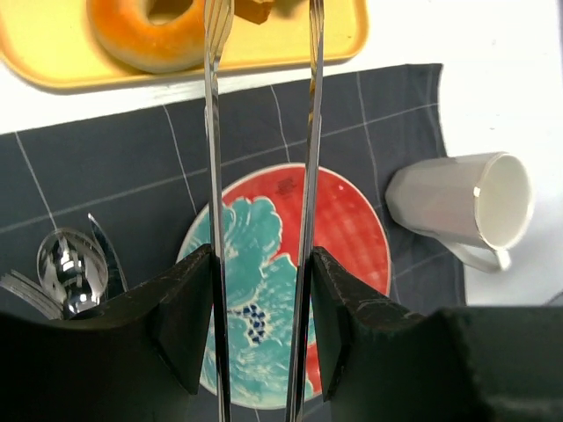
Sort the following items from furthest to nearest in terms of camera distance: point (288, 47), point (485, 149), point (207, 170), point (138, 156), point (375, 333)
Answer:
point (485, 149), point (288, 47), point (207, 170), point (138, 156), point (375, 333)

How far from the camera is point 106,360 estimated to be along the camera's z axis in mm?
56

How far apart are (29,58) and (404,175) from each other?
0.331 meters

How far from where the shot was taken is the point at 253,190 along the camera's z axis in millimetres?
286

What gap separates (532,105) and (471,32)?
0.520ft

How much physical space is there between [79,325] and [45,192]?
0.219m

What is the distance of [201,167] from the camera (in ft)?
0.932

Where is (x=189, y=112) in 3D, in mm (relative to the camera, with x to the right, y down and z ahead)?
(-68, -81, 275)

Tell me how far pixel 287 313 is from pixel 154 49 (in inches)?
9.54

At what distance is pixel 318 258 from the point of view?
0.126 meters

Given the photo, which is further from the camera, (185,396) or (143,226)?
(143,226)

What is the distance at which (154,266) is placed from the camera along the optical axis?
275 mm

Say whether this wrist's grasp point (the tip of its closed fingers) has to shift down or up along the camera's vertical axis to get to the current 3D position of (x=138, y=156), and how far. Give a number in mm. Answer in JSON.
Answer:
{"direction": "up", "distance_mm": 61}

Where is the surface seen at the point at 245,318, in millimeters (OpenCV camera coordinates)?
(-26, 92, 304)

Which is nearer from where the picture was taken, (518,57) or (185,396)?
(185,396)

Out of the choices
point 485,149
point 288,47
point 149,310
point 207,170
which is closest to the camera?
point 149,310

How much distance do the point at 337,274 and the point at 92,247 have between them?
0.197 m

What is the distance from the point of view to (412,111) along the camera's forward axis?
38.3 cm

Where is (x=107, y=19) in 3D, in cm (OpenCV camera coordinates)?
(-10.7, -12.4, 21.8)

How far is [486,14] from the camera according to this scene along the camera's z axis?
43.2cm

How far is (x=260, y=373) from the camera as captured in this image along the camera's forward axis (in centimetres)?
30.8

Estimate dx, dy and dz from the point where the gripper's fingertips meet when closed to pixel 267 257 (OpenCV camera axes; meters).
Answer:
(-0.001, 0.022, 0.160)

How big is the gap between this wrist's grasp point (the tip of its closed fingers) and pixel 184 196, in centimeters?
15.1

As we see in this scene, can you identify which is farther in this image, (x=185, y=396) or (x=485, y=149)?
(x=485, y=149)

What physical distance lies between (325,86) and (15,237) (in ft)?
0.923

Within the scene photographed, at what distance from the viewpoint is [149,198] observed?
26.9cm

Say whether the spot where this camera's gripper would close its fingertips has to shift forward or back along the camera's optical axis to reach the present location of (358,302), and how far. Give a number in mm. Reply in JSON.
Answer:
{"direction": "back", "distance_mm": 65}
